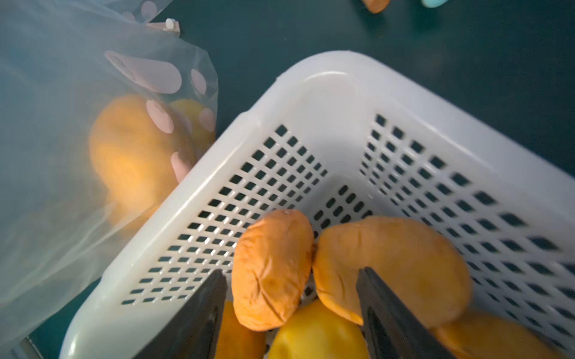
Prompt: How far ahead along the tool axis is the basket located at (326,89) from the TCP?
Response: 2.3 inches

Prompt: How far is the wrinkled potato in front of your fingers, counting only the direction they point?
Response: 0.9 inches

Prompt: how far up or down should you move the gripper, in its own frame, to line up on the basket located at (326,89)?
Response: up 2.9 inches

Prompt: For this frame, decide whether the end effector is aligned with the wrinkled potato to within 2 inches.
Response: yes

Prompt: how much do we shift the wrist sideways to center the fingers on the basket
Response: right 0.8 inches

